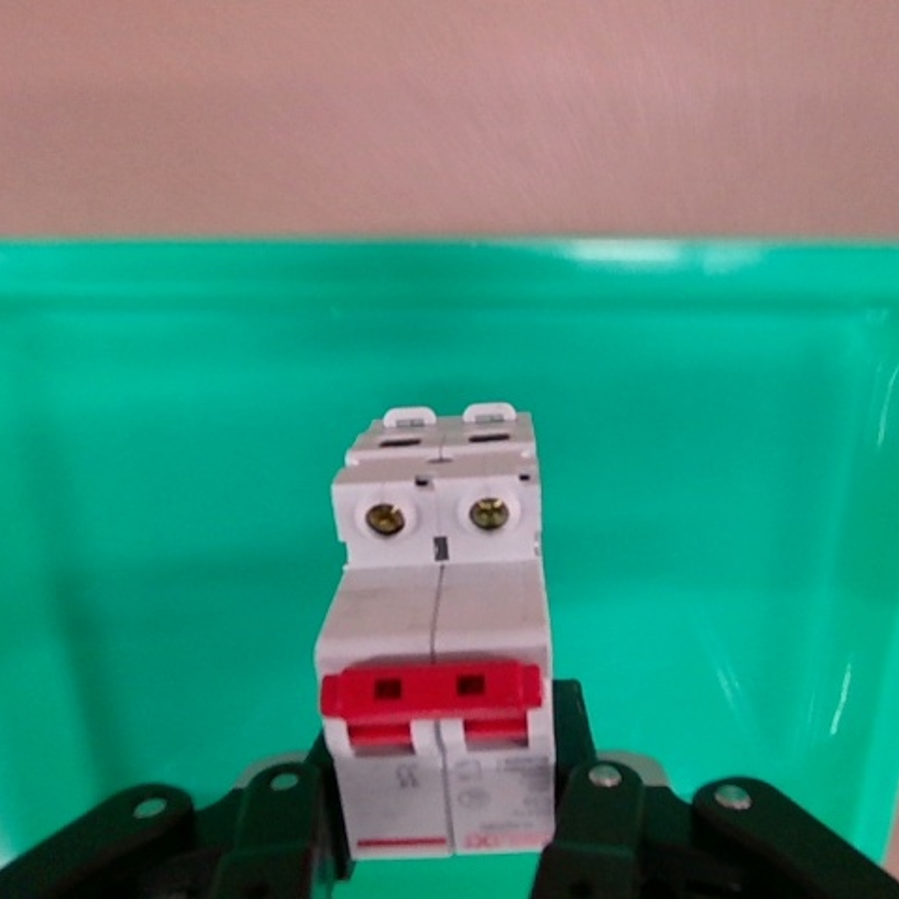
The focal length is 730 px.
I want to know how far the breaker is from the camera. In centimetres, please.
~11.5 centimeters
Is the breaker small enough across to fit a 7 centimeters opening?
Yes
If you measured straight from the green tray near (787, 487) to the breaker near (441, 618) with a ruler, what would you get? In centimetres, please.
~17.0 centimeters
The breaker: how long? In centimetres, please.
~8.8 centimeters
